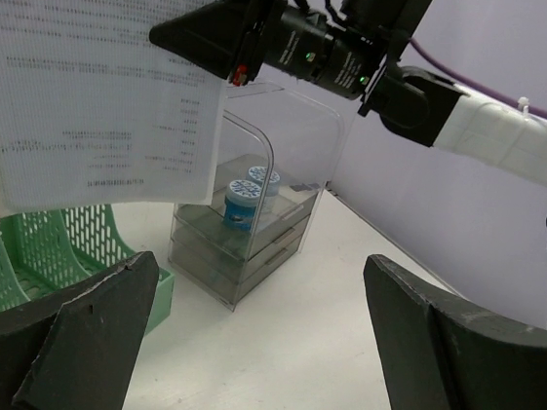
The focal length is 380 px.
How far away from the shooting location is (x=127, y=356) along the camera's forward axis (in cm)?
12.1

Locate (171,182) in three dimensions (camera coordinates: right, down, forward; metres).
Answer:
(-0.119, -0.026, 0.445)

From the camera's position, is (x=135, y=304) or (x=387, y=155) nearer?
(x=135, y=304)

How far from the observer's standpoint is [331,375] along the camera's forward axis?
0.59m

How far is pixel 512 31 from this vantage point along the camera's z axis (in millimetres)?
776

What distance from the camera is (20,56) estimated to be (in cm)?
32.6

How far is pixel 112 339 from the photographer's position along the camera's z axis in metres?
0.11

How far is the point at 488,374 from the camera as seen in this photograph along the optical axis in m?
0.06

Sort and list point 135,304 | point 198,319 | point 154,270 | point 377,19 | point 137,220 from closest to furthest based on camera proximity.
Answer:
point 135,304
point 154,270
point 377,19
point 198,319
point 137,220

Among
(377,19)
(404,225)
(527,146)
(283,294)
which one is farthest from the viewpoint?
(404,225)

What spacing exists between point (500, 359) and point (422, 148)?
982 millimetres

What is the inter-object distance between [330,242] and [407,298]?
821 mm

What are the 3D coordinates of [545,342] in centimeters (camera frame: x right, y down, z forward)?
(4.4, 2.2, 6.0)

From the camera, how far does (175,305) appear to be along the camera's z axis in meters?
0.64

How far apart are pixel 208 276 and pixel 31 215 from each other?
0.28 meters

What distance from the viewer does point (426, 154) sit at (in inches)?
37.68

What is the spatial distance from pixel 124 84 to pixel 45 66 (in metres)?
0.07

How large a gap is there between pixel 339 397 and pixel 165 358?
0.866ft

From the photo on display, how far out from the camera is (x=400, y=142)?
3.327 feet

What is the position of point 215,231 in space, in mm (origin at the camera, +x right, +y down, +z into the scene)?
(-93, 43, 620)

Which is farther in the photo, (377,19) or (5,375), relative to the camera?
(377,19)

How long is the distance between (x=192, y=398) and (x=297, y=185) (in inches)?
15.56
